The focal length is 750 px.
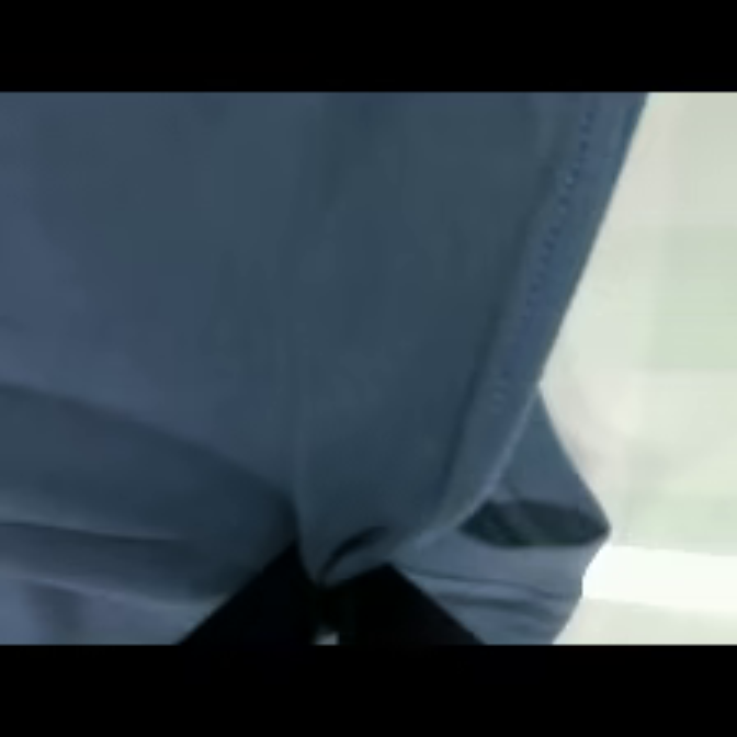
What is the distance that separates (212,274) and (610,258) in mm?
110

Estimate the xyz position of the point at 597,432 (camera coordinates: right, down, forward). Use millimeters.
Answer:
(87, 7, 237)

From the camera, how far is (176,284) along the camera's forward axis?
193mm

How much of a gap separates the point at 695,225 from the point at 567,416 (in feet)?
0.214

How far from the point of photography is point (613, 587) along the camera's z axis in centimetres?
26.5

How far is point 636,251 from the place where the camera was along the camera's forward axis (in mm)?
207

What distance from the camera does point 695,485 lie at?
240 mm

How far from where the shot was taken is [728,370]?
22.0 cm

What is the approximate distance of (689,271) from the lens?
0.681 feet

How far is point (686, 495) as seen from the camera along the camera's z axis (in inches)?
9.55

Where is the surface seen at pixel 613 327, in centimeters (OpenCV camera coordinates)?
(8.5, -2.4, 21.9)

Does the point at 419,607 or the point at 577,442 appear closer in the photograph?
the point at 419,607

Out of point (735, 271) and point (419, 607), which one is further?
point (735, 271)

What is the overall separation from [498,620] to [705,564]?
75 mm

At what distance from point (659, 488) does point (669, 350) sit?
0.049m

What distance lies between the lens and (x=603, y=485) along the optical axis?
0.806ft

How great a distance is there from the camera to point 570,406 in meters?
0.234

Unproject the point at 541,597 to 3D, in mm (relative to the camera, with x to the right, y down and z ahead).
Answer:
(69, 59, 237)

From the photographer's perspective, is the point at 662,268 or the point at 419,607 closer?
the point at 419,607
